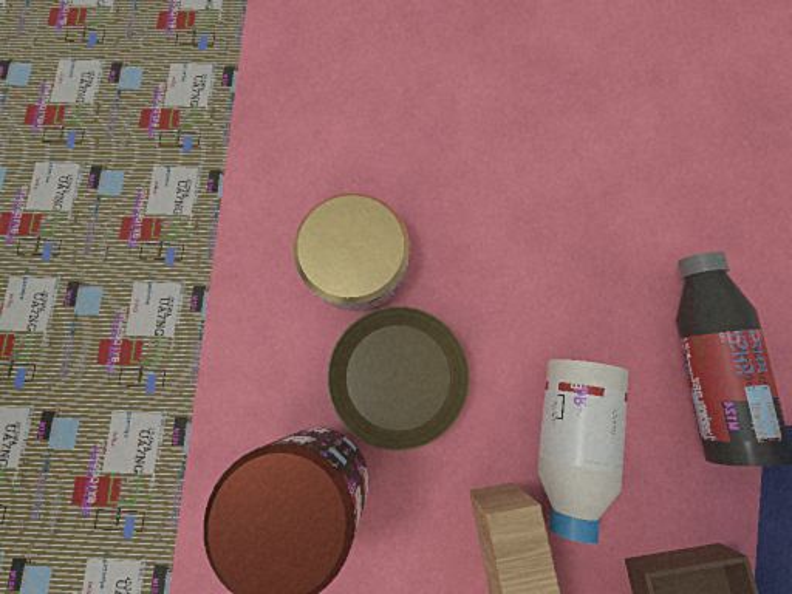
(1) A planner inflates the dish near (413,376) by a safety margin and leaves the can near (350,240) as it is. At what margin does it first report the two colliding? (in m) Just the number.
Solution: 0.005
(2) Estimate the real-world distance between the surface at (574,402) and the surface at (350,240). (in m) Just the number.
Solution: 0.187
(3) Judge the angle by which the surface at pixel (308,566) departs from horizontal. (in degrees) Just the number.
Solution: 0
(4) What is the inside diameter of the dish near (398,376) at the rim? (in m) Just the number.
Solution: 0.100
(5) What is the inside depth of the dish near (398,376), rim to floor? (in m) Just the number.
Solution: 0.014
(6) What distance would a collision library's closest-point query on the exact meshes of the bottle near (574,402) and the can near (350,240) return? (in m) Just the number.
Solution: 0.120
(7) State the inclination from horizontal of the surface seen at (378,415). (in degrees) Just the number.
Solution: 1
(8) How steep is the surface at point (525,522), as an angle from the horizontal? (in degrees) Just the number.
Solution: 0
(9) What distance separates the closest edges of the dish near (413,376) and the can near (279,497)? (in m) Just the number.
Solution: 0.005
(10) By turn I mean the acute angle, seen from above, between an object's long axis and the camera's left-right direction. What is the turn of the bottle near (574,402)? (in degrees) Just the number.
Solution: 80
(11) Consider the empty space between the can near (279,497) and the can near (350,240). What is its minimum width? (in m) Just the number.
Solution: 0.088
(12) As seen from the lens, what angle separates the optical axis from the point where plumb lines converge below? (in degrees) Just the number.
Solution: 12
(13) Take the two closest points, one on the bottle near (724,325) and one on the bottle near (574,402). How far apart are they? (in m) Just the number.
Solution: 0.048
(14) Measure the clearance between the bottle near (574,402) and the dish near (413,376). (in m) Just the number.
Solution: 0.052
